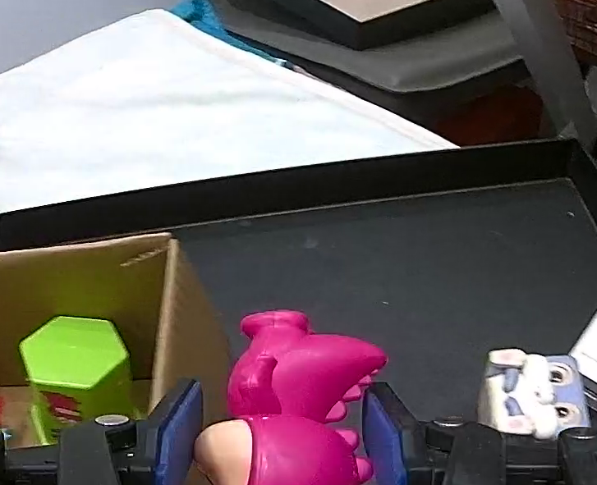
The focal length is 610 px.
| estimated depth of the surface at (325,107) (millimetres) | 516 |
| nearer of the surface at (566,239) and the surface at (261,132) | surface at (566,239) |
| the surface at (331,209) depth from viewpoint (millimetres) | 412 |
